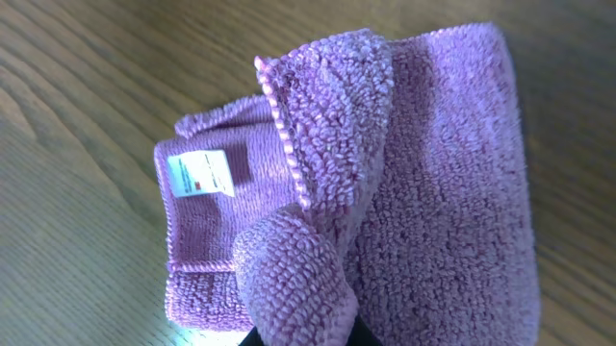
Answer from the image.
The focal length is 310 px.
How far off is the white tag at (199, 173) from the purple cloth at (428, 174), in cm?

10 cm

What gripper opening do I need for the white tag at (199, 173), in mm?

20 mm

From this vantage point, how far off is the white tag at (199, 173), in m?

0.14 m

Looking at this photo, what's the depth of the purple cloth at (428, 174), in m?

0.11 m

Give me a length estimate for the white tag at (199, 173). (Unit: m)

0.03 m

